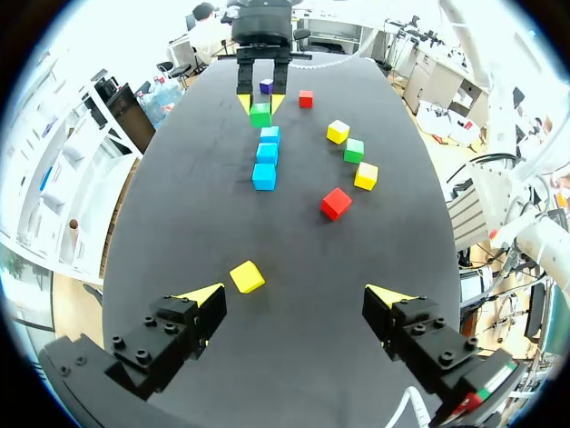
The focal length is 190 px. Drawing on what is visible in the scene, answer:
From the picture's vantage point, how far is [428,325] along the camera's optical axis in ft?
0.163

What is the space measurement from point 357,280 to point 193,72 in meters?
3.143

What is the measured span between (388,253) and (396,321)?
21.4 centimetres

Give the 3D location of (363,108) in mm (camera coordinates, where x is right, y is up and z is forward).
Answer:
(188, 259, 388)

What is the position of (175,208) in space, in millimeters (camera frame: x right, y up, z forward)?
(-194, 10, 300)

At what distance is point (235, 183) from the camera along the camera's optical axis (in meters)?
0.312

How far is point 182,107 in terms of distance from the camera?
0.439 meters

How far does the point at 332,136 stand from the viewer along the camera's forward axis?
0.332 meters

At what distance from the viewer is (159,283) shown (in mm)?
247

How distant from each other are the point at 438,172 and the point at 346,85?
1.363 metres

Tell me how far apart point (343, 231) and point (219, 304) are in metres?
0.212

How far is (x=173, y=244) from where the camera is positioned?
0.897ft

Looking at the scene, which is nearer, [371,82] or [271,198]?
[271,198]

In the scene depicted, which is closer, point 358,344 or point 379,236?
point 358,344

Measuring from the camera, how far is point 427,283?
8.69 inches

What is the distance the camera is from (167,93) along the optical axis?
55.76 inches

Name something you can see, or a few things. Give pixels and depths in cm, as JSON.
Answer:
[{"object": "purple cube", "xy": [265, 85], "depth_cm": 40.3}]

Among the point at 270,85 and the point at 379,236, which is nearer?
the point at 379,236
